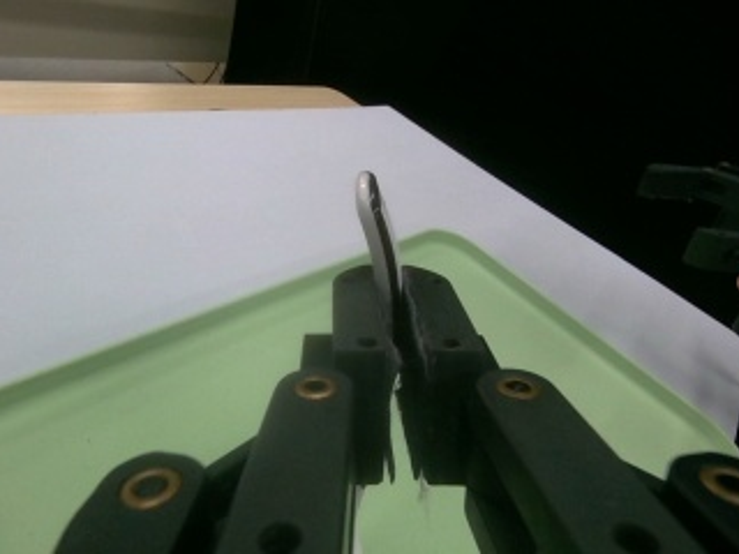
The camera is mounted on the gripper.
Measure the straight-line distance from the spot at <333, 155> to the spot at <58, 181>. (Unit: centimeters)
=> 25.0
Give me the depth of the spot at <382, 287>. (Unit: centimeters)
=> 9.8
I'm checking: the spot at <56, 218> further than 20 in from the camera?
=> no
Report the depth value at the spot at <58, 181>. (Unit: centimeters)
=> 30.4
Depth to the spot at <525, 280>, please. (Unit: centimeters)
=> 40.2
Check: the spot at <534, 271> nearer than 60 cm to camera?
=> yes
